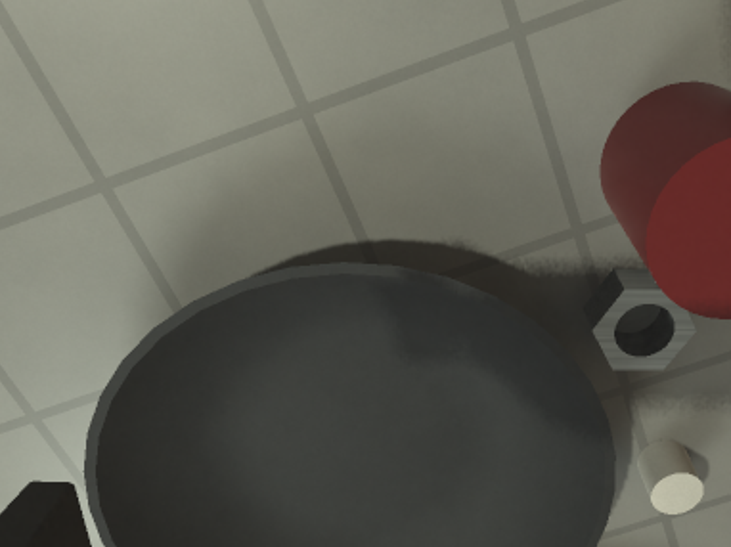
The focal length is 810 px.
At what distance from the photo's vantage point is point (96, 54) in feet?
0.671

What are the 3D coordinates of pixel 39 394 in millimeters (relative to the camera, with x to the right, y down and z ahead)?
(-95, 36, 249)

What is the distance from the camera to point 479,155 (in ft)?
0.690

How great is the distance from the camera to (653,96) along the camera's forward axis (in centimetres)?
19.7

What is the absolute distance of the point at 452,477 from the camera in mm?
252

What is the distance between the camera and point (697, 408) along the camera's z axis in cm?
24.2

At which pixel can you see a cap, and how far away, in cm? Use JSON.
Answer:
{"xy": [670, 477], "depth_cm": 23.4}

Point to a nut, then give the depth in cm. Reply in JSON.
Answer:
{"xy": [651, 337], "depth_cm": 22.5}

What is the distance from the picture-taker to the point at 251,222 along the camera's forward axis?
0.728ft

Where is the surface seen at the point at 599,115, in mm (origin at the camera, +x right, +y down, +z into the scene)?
(61, -41, 204)

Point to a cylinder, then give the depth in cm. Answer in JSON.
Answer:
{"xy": [720, 199], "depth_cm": 16.4}

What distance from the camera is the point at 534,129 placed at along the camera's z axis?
206 millimetres

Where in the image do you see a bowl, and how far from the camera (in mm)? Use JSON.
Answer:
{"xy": [349, 469], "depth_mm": 252}

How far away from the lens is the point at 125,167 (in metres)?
0.217
